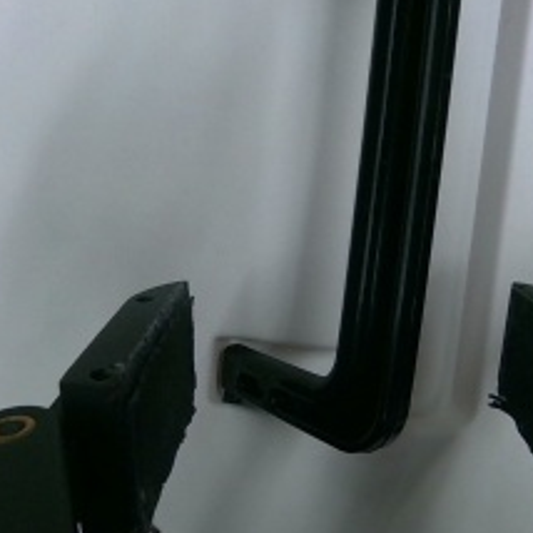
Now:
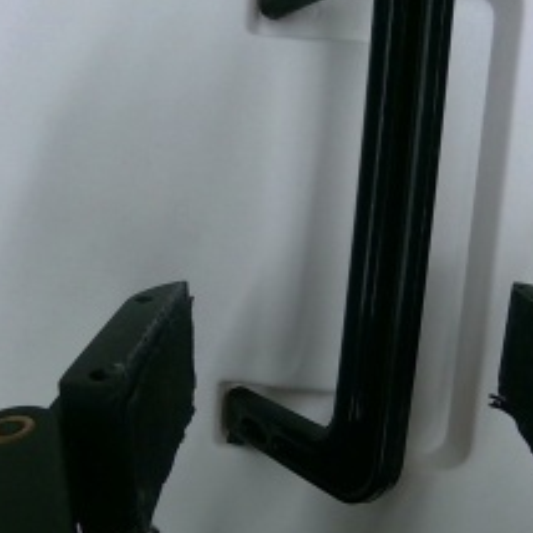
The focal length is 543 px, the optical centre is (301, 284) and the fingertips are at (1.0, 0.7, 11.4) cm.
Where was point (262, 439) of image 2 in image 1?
[260, 394]
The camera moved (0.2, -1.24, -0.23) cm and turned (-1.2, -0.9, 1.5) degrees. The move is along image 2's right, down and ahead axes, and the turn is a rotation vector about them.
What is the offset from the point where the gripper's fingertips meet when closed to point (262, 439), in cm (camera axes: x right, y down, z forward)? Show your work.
Match in image 1: (260, 394)
Lens distortion: small
With the camera's turn undone = (260, 394) rotated by (1.2, 0.9, -1.5) degrees = (271, 383)
Shift in y = 383 - 439 = -56 px
Pixels from centre = 383 - 284 = 99 px
Depth = (focal length × move down - pixels from centre × move ahead) / shift = (543 × (-1.24) - 99 × (-0.23)) / (-56) = (-673.32 - (-22.77)) / (-56) = -650.55 / (-56) = 11.6 cm
Right of the camera = (x - centre x) × depth / focal length = (262 - 301) × 11.6 / 543 = -0.8 cm
Down from the camera = (y - centre y) × depth / focal length = (439 - 284) × 11.6 / 543 = 3.3 cm
Offset = (right, down, depth) - fingertips = (-0.8, 3.3, 11.6) - (1.0, 0.7, 11.4) = (-1.8, 2.6, 0.2) cm
Between the fingers? no
